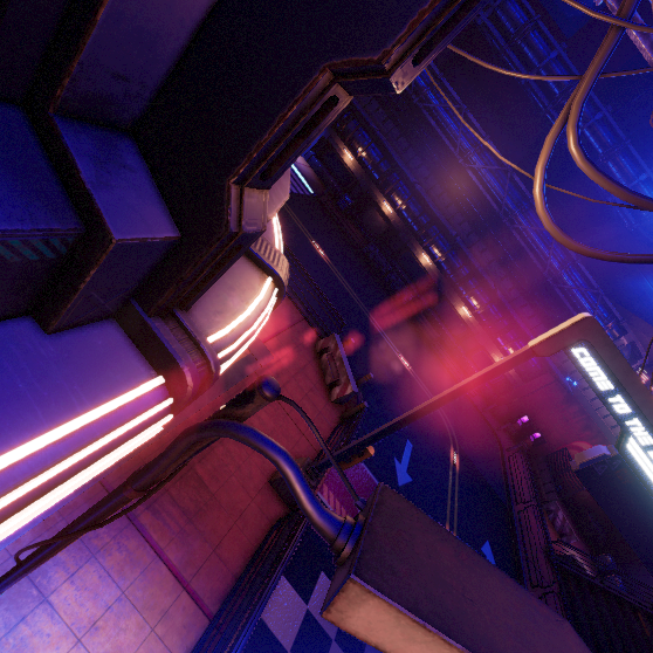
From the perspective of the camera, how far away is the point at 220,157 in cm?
185

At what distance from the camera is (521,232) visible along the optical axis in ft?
84.0

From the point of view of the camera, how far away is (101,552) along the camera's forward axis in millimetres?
5498

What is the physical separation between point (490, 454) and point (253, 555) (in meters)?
20.3

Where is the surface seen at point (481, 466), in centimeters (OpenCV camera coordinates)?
(876, 792, 2084)

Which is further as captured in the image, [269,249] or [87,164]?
[269,249]

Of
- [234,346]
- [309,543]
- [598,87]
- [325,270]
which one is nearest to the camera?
[234,346]

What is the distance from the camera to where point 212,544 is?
6.80 metres

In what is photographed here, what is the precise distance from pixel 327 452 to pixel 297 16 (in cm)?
176

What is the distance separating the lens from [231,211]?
192cm

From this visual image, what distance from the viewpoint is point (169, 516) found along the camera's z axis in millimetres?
6525

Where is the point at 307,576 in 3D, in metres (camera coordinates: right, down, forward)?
(-0.43, 5.57, 8.14)

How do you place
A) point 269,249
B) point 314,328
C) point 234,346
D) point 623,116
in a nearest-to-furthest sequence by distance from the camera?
point 234,346 → point 269,249 → point 314,328 → point 623,116

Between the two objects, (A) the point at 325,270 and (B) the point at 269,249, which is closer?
(B) the point at 269,249

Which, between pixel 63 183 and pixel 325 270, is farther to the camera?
pixel 325 270

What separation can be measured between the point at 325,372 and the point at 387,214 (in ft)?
64.8

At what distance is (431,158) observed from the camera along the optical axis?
29.4m

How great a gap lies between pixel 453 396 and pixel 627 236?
35.3m

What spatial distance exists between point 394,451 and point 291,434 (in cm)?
585

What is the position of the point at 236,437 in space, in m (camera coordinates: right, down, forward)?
(-0.29, 0.37, 1.22)

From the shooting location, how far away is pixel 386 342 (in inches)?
821

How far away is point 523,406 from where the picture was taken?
2933cm

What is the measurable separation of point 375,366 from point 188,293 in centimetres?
1583
